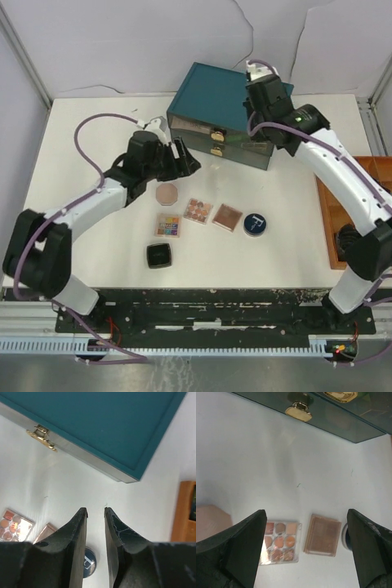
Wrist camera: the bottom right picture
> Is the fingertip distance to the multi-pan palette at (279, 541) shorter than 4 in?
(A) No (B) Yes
(A)
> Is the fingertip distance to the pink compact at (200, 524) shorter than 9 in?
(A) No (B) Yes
(B)
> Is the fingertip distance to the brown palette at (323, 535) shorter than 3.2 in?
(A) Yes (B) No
(B)
